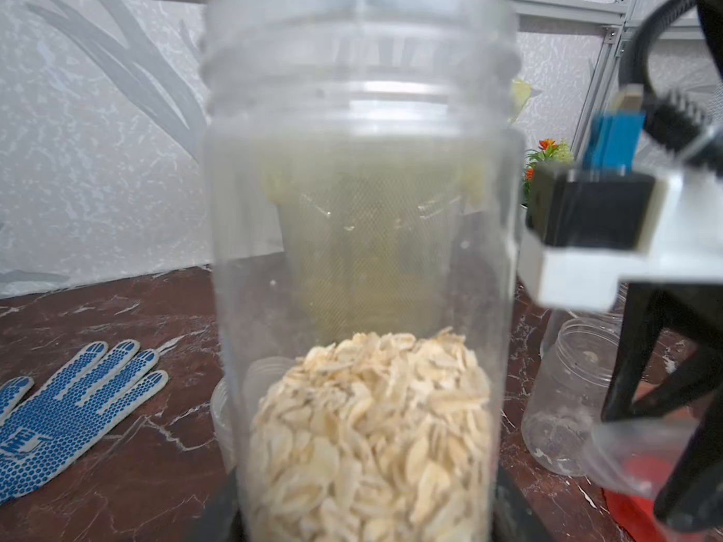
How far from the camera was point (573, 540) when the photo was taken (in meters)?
0.280

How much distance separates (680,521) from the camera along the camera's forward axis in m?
0.136

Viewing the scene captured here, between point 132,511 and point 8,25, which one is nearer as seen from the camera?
point 132,511

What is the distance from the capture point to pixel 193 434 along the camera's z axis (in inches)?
13.96

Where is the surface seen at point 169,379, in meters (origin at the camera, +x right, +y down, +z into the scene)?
(-0.216, 0.115, 0.410)

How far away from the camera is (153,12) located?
0.466 m

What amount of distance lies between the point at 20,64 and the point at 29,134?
78 millimetres

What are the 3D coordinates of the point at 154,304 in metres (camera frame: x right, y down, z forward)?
(-0.295, 0.044, 0.519)

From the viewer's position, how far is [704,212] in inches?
3.67

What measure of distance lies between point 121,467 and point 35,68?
457 millimetres

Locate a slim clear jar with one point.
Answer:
(364,228)

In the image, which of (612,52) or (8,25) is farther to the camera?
(612,52)

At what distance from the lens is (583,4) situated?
0.644m

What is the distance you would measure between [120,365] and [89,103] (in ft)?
1.082

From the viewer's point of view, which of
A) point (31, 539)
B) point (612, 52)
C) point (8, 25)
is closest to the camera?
point (31, 539)

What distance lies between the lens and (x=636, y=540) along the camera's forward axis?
277mm

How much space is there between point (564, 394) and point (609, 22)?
0.766 m

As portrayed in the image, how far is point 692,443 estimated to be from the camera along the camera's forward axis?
126 mm
